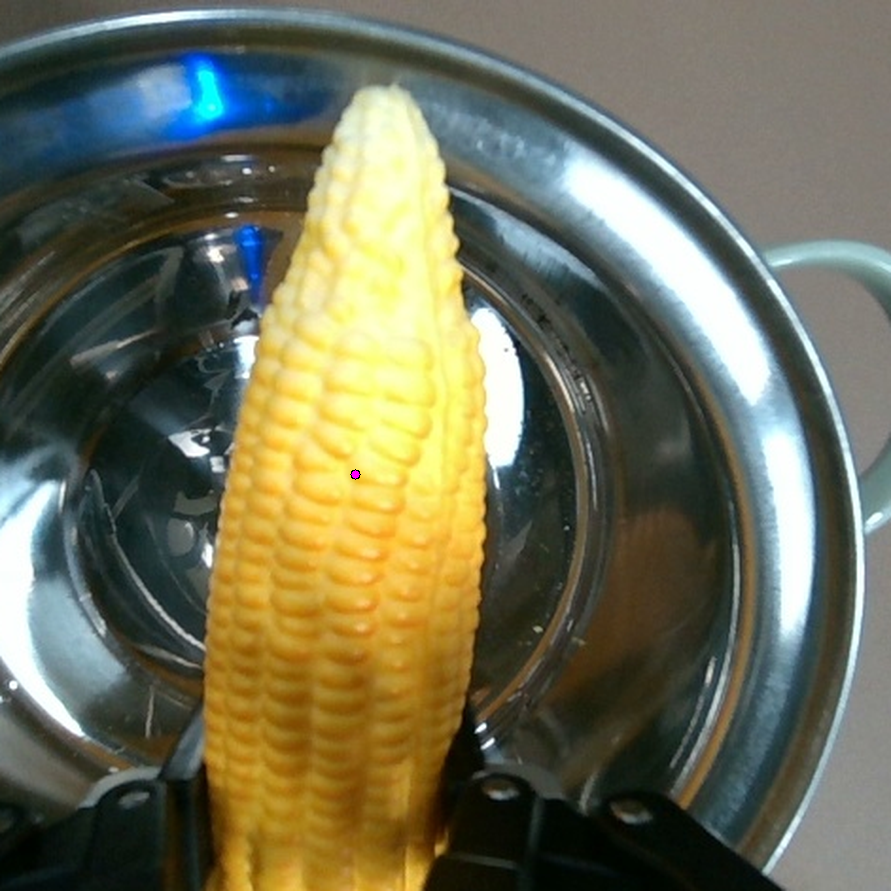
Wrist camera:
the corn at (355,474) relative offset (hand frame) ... Right 0.6 cm / up 6.3 cm / back 4.7 cm.
